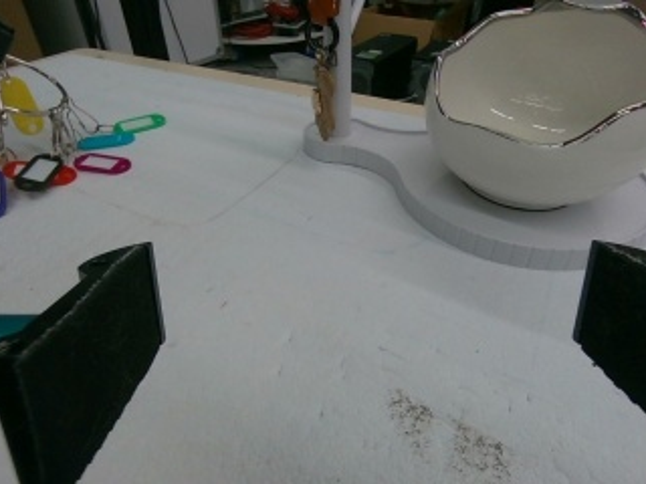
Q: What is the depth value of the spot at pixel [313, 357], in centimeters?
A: The depth is 20.3 cm.
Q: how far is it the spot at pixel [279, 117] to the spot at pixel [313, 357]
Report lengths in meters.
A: ~0.283 m
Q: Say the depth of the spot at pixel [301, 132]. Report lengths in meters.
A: Depth: 0.398 m.
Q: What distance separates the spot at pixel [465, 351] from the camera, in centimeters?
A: It's roughly 20.5 cm from the lens.
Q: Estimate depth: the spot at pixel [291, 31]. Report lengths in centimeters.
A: Approximately 256.8 cm.
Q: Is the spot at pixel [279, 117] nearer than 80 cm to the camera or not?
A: yes
